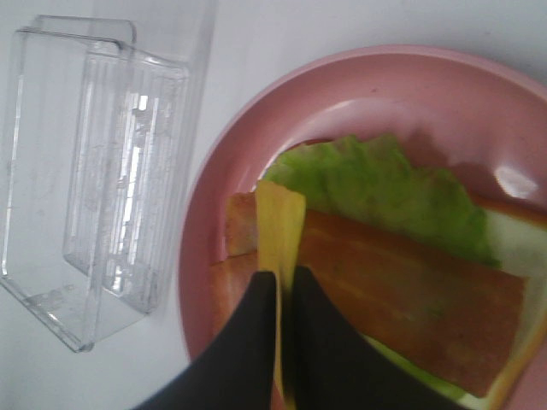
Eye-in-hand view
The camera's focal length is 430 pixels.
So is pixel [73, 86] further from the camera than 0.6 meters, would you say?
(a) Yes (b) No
b
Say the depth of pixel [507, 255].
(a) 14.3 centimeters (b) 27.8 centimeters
a
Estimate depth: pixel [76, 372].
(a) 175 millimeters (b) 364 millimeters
b
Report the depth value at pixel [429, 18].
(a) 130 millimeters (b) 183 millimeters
b
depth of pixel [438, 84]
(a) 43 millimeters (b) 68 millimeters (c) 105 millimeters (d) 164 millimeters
d
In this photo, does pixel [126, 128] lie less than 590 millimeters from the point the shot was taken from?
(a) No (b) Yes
b
